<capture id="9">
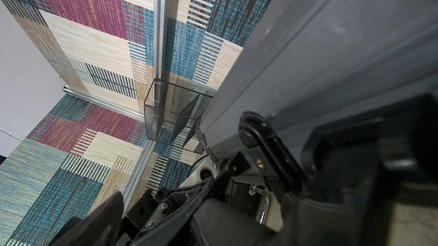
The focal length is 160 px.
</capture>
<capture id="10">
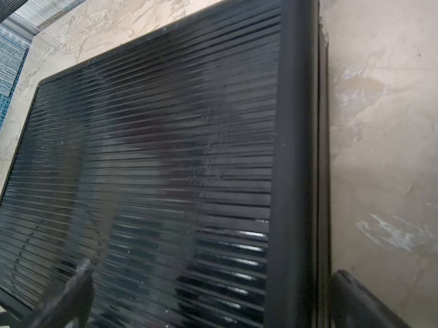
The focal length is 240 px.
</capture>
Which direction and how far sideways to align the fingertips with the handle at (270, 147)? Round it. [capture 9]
right by 4cm
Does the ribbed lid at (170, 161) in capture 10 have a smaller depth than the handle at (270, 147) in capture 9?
no
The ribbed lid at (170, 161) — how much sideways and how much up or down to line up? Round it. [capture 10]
left by 3cm / up by 2cm
